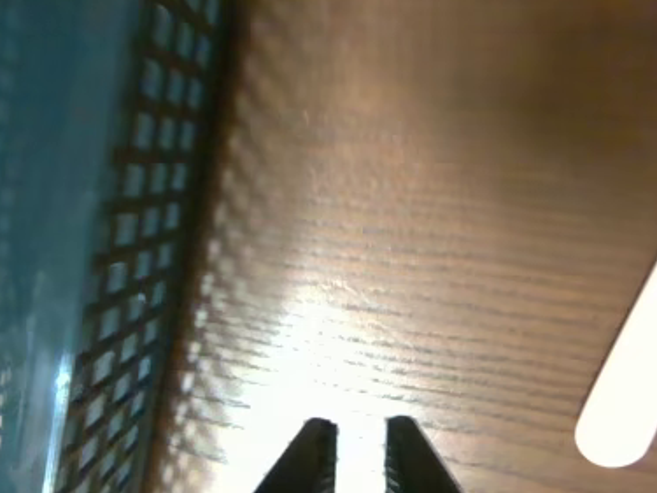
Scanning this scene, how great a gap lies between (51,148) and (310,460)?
163 mm

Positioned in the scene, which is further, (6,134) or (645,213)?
(6,134)

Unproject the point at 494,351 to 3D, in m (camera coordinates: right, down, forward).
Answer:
(0.055, 0.034, 0.183)

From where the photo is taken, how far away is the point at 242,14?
18.4 cm

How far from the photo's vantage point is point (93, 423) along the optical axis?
152 mm

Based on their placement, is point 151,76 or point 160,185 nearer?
point 151,76

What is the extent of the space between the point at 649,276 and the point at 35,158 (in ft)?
0.68

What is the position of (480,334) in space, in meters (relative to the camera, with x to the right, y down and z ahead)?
(0.050, 0.029, 0.183)

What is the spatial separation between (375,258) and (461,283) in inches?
1.14

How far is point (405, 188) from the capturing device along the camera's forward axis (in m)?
0.18

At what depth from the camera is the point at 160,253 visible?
0.561 ft

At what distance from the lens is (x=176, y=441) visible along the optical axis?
0.686 feet

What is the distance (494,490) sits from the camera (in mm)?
190

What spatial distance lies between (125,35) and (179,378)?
0.12 m

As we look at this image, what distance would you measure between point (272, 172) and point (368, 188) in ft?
0.11

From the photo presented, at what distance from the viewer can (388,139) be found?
18.0cm

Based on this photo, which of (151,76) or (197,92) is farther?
(197,92)

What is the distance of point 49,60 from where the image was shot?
0.19 metres

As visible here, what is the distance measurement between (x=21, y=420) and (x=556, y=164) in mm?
212

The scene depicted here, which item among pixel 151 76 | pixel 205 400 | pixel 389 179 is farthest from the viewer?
pixel 205 400

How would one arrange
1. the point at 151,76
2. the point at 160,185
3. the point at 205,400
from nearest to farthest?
the point at 151,76, the point at 160,185, the point at 205,400

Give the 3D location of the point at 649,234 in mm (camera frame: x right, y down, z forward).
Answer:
(99, -4, 170)

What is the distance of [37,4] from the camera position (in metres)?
0.19
